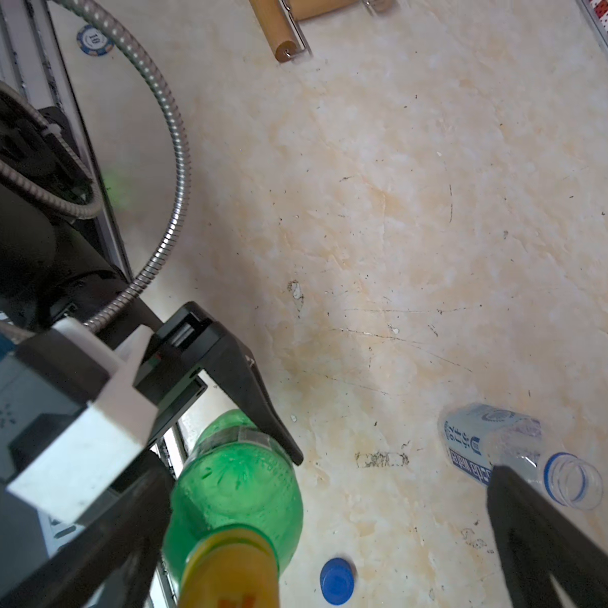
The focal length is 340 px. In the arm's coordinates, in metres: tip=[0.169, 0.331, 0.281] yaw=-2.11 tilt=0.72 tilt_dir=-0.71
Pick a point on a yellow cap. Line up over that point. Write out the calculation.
Yellow cap: pixel (229, 574)
Going straight down, the gripper lands at: (292, 417)
Offset right in the image ≈ -0.027 m
Offset up in the image ≈ -0.021 m
Image right, in the arm's axes = (cos(yaw), sin(yaw)) = (cos(-2.11), sin(-2.11)) = (-0.513, -0.858)
Image up, in the arm's axes = (-sin(yaw), cos(yaw)) = (0.858, -0.513)
Move = offset right × image right + offset up × image up = -0.027 × (-0.513, -0.858) + (-0.021) × (0.858, -0.513) = (-0.004, 0.034) m
Goal = tip + move = (0.169, 0.331) + (-0.004, 0.034) = (0.165, 0.365) m
Length of the move = √((-0.004)² + 0.034²) = 0.034 m
Lined up to begin with (within 0.02 m)? 0.034 ≥ 0.02, so no
